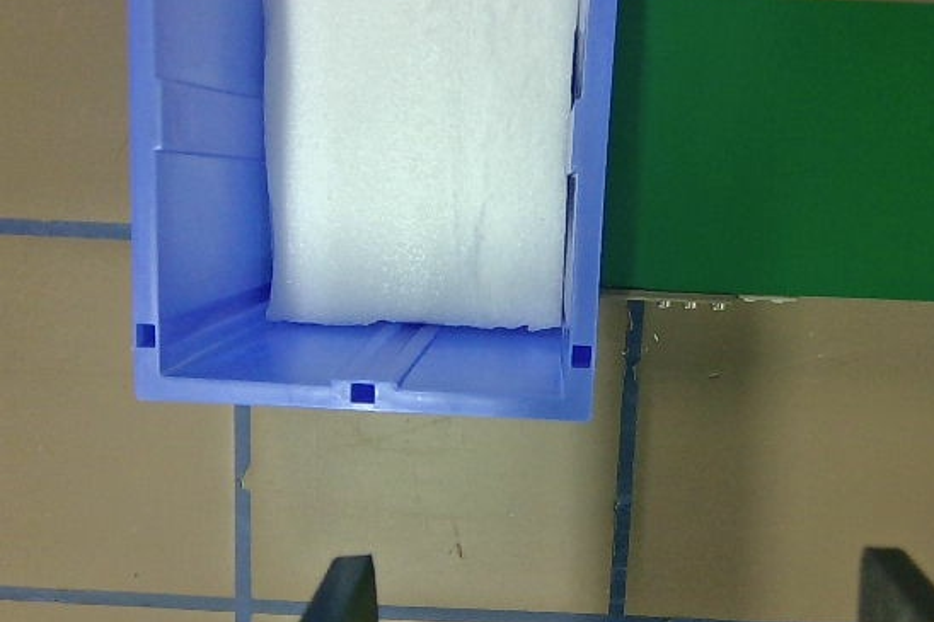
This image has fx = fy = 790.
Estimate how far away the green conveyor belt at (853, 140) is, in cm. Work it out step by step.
Actual size ≈ 14.5 cm
Edges: (846, 295), (861, 3)
Size in pixels = √((861 − 846)² + (295 − 3)²) = 292 px
Distance = focal length × actual size ÷ size in pixels = 790 × 14.5 ÷ 292 = 39.2 cm
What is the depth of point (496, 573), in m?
0.506
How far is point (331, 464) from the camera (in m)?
0.496
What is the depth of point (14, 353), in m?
0.486
